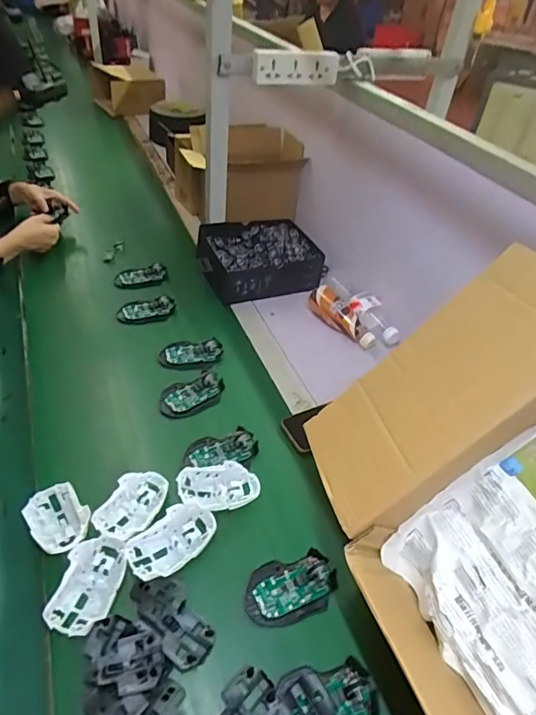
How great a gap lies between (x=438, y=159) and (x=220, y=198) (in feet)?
1.739

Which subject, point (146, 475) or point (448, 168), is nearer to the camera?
point (146, 475)

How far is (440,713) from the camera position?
1.467ft

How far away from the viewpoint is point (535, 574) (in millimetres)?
450

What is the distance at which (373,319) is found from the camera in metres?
0.991

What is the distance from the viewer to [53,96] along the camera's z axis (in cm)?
96.2

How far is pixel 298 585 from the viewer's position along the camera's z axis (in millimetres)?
587

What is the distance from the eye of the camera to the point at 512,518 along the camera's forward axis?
0.481 meters

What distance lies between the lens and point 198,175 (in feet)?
3.980

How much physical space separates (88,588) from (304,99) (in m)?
0.928

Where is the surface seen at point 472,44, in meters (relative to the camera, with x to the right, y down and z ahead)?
(0.417, -0.638, 0.979)

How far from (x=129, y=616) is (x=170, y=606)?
0.048 m

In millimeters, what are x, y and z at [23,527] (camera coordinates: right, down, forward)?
(-305, 212, 600)

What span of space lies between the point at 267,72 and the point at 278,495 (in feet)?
2.383

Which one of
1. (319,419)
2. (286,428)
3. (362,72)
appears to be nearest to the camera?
(319,419)

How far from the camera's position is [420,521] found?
53.0 cm

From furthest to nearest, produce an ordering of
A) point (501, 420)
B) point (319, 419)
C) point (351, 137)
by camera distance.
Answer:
point (351, 137)
point (319, 419)
point (501, 420)

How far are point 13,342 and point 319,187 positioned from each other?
0.798 meters

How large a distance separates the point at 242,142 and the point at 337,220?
32.3cm

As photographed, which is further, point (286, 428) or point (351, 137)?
point (351, 137)

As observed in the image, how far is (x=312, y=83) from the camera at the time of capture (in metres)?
0.916

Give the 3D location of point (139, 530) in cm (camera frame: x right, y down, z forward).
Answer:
(-16.0, 21.5, 59.5)

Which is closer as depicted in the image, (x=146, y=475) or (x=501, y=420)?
(x=501, y=420)
